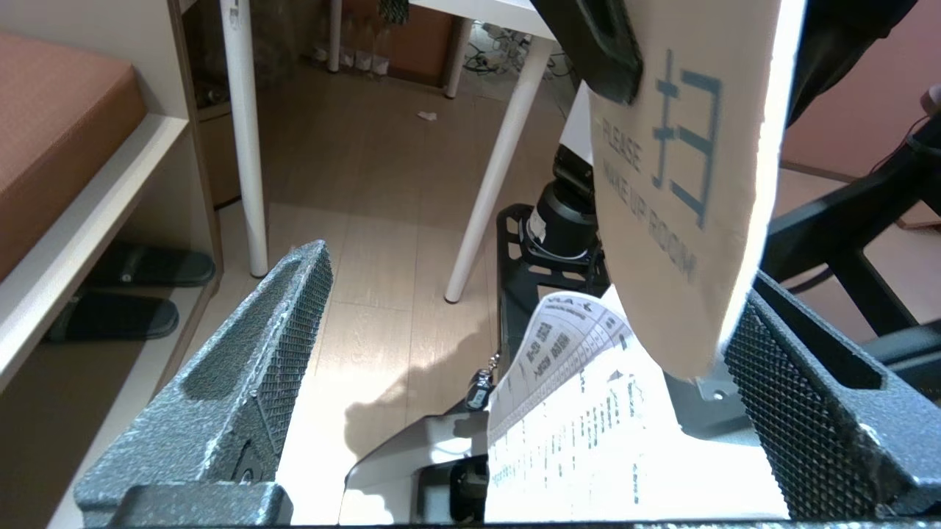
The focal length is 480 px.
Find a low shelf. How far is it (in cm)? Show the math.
Position in the image: (88, 221)
Endpoints: (52, 226), (97, 259)
Apparent span = sqrt((97 - 52)^2 + (259 - 226)^2) = 56 px
Actual span: about 6.8 cm
Depth = focal length * actual span / apparent span = 480 * 6.8 / 56 = 58.3 cm
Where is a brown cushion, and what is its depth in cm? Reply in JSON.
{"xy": [59, 125], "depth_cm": 57.8}
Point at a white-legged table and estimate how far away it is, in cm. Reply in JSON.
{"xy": [507, 139], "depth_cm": 88.3}
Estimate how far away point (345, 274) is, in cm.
118.0
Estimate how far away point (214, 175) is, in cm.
114.1
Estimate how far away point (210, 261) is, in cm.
100.6
